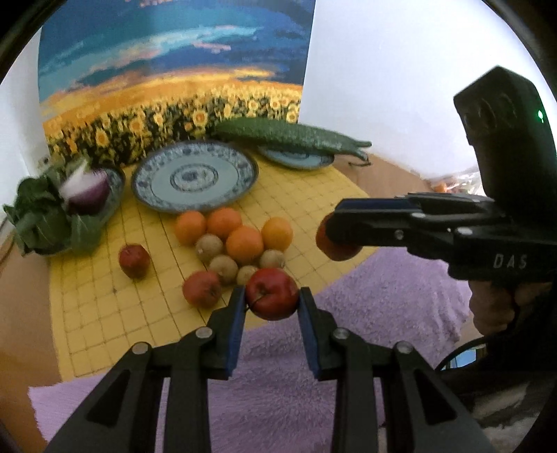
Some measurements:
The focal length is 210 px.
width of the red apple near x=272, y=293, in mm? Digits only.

29

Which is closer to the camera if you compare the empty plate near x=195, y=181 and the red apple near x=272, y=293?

red apple

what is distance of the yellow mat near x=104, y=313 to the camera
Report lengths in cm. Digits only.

14.3

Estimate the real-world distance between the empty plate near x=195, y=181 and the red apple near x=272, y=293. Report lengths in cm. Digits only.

21.9

